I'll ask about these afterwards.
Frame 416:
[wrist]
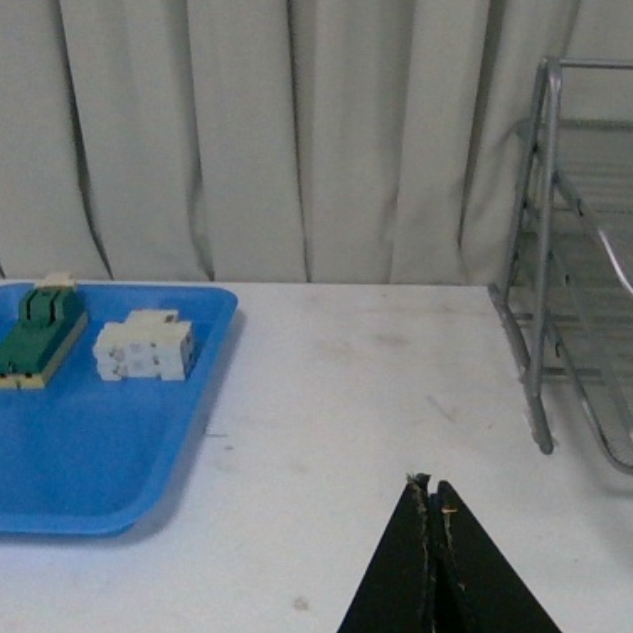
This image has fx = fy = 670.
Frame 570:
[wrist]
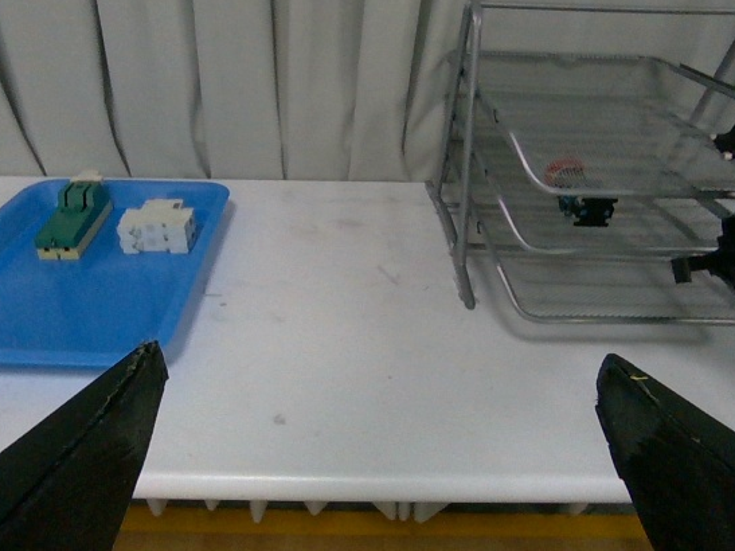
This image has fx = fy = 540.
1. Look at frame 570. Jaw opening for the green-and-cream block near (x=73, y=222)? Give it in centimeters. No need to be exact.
6 cm
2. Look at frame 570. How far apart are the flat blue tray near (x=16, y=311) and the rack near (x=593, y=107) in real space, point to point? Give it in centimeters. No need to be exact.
71 cm
